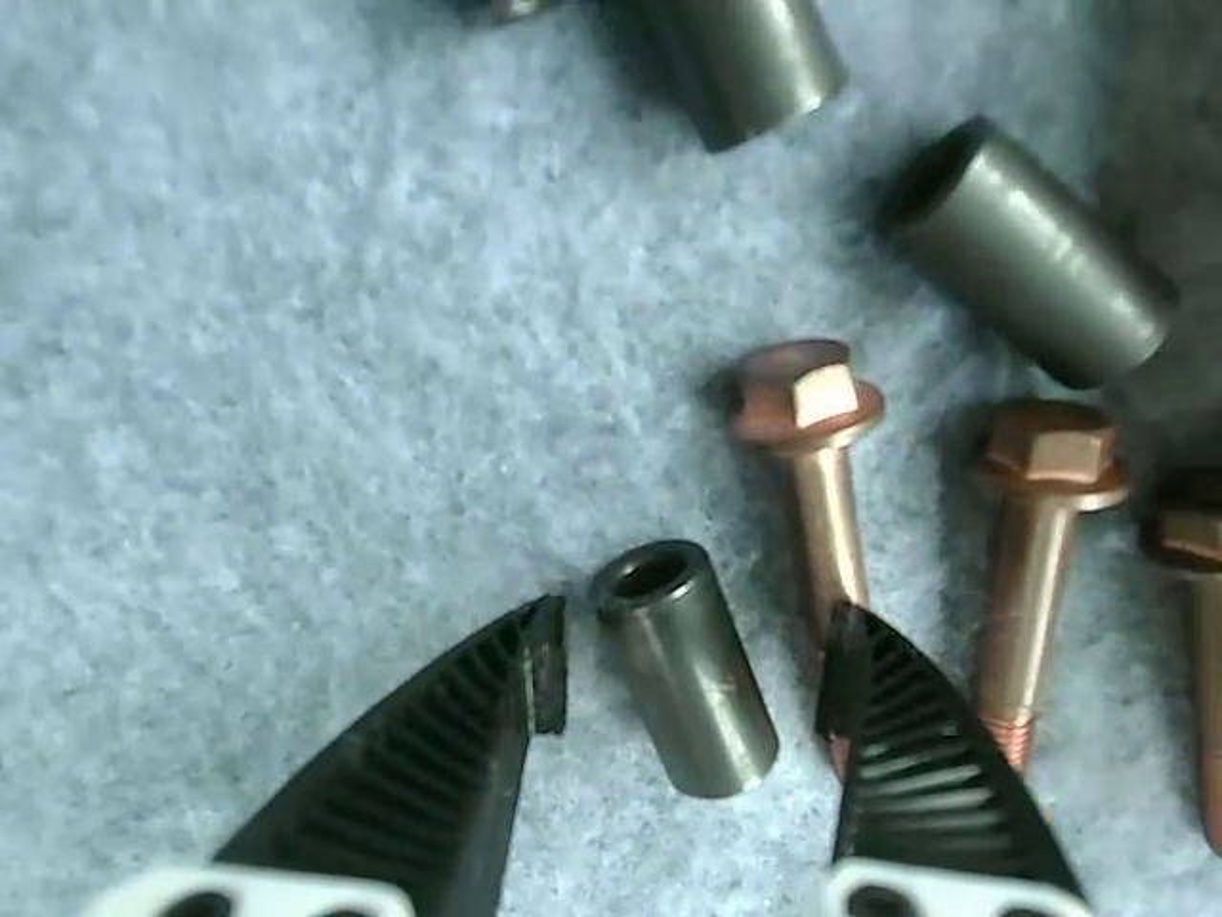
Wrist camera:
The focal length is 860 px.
### Estimate the sleeve at 684,671's real width, not how big it looks in the image. (in mm)
16 mm.

### For this image, determine the depth of the sleeve at 684,671. (in mm)
112 mm.

### What's the distance to the bolt at 818,461 from the camera position, in mm?
110 mm.

